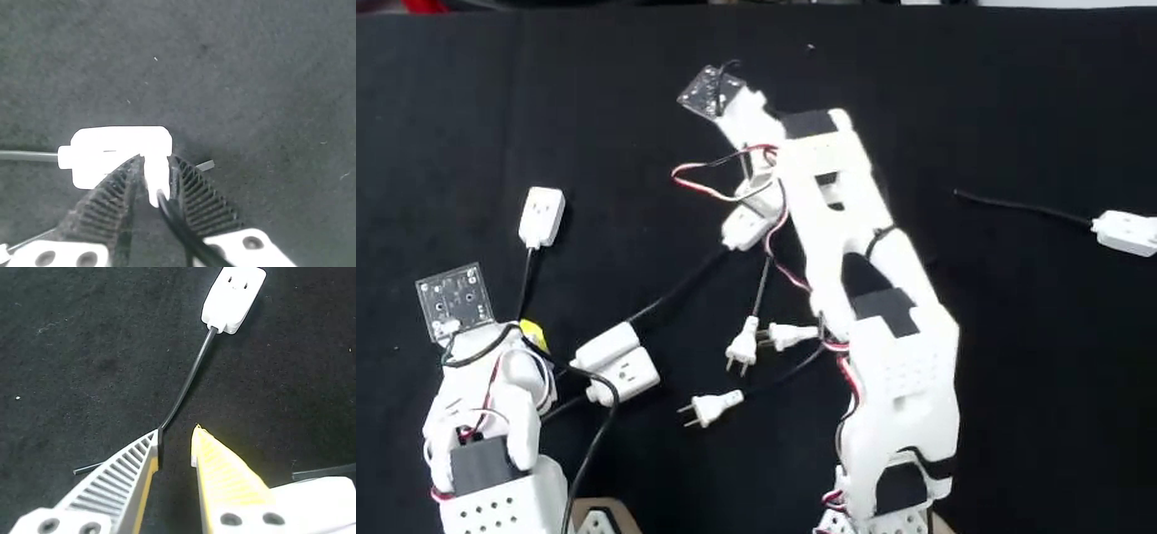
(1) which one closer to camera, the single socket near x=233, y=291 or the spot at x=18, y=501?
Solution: the spot at x=18, y=501
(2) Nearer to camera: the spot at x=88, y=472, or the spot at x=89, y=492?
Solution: the spot at x=89, y=492
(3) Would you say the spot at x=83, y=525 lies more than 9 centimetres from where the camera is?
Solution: no
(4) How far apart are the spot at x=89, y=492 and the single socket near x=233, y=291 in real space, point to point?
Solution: 15.4 centimetres
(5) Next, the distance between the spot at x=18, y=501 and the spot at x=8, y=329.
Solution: 11.6 centimetres
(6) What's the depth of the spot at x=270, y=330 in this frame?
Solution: 18.6 centimetres
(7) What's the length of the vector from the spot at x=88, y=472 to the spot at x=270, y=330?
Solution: 15.7 centimetres
